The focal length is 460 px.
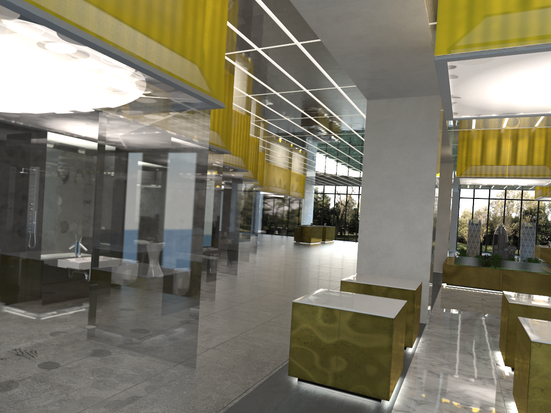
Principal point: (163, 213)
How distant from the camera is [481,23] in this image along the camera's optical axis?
15.7ft

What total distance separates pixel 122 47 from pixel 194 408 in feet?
13.6

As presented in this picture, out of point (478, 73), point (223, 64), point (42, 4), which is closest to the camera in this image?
point (42, 4)

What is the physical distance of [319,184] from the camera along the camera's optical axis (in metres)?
49.8

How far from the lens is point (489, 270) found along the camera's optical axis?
55.2ft

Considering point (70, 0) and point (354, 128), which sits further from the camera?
point (354, 128)

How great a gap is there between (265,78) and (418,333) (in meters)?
7.03

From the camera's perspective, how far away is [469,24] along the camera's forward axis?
4.84 metres

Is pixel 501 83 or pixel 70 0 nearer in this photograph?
pixel 70 0

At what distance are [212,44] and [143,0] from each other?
1.65 metres

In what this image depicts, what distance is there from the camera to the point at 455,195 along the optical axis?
4110 cm

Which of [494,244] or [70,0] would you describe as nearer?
[70,0]

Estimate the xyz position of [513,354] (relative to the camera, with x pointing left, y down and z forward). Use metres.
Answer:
(-5.64, 2.28, 7.43)

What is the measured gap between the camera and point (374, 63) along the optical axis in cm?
882

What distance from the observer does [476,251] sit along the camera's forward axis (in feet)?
61.8

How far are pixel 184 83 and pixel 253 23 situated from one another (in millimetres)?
3672

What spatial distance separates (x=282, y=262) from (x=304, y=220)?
1070 inches

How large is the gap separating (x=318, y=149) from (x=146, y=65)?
68.5ft

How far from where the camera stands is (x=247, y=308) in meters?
11.2

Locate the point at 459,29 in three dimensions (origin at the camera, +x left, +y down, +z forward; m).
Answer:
(-3.15, -1.96, 4.89)

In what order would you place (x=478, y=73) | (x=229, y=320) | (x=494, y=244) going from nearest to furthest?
(x=478, y=73) → (x=229, y=320) → (x=494, y=244)

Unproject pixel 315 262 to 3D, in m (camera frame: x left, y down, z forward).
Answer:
(-7.89, 2.54, 23.93)

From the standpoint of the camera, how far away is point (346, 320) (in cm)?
601
